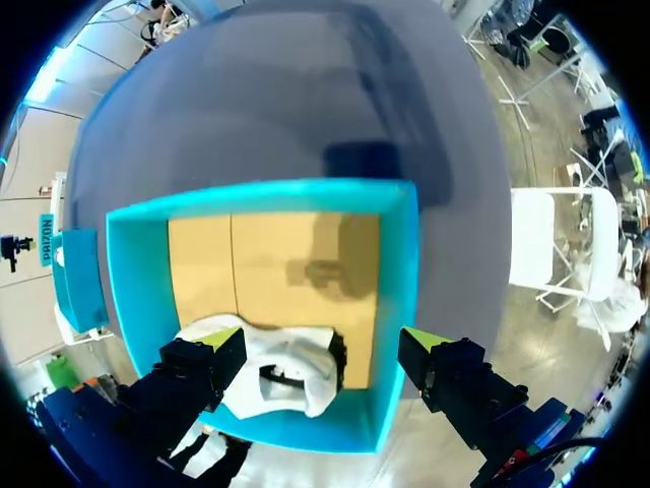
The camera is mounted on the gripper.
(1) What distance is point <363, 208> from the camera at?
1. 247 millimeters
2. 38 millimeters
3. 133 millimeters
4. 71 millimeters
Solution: 1
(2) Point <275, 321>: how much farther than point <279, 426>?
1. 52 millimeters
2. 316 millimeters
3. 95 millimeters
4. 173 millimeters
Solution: 3
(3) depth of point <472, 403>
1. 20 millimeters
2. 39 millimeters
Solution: 2
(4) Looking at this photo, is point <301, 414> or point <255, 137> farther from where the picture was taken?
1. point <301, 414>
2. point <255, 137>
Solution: 2
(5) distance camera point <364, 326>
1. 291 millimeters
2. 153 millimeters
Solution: 1
